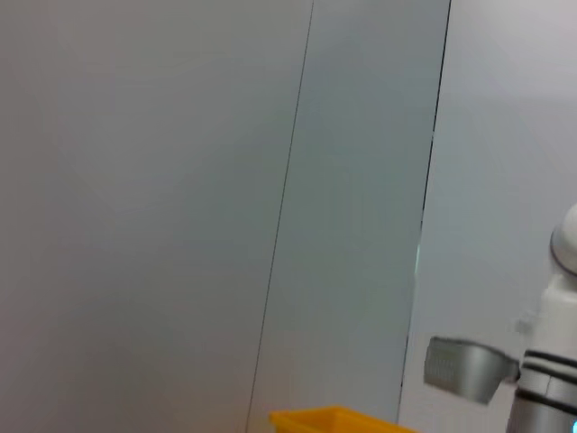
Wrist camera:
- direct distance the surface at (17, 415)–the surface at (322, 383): 45.0 centimetres
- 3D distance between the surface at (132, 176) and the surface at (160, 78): 10.4 centimetres
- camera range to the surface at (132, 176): 54.0 centimetres
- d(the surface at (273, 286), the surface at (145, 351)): 20.3 centimetres
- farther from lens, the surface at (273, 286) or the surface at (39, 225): The surface at (273, 286)
